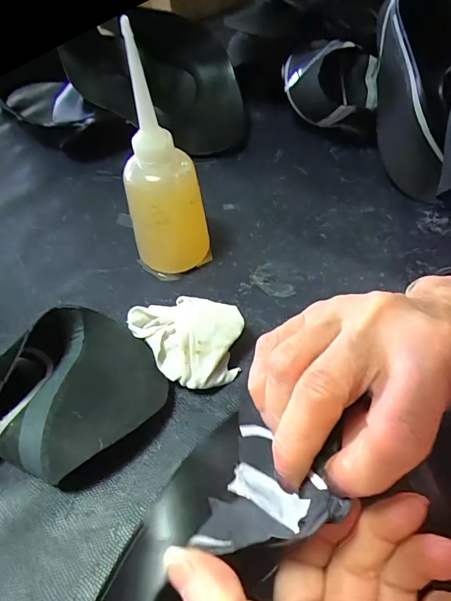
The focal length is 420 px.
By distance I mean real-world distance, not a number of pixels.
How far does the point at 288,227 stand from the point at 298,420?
0.277m

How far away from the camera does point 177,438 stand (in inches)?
11.32

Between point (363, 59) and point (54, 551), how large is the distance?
50.3 centimetres

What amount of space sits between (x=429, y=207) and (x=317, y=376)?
1.042 feet

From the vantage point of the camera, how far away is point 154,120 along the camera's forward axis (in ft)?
0.970

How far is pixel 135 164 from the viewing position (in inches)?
12.30

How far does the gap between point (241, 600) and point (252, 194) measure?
0.364 meters

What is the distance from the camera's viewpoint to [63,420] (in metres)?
0.262

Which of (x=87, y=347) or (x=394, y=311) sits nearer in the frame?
(x=394, y=311)

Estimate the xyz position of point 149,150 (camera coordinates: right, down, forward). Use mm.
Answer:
(-55, -108, 304)

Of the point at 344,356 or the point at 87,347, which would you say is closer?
the point at 344,356

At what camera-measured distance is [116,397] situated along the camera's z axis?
27.5 centimetres

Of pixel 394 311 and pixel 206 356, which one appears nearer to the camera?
pixel 394 311

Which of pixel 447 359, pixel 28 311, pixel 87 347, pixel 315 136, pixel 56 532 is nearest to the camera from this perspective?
pixel 447 359

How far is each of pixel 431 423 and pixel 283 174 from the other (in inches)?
13.77

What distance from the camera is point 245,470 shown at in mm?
216

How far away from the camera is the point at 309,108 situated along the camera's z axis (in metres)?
0.461

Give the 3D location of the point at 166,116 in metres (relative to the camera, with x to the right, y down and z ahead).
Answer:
(-0.068, -0.212, 0.485)

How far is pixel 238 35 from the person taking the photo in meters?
0.450

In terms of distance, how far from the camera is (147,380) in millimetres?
289

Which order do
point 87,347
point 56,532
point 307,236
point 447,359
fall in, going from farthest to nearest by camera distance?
point 307,236 → point 87,347 → point 56,532 → point 447,359

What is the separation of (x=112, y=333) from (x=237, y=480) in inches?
5.97

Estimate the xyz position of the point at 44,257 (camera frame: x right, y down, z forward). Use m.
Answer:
(-0.169, -0.040, 0.392)
